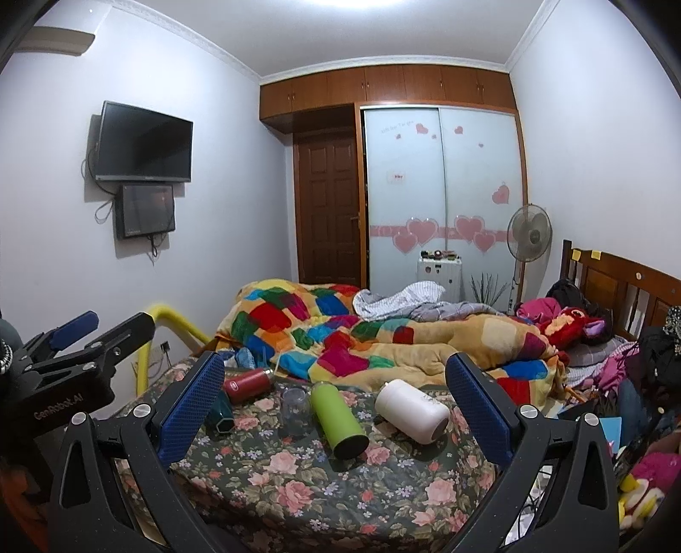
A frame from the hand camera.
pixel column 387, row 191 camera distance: 2.25m
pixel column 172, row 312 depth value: 1.43m
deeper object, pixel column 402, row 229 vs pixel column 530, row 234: pixel column 402, row 229
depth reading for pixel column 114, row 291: 1.05m
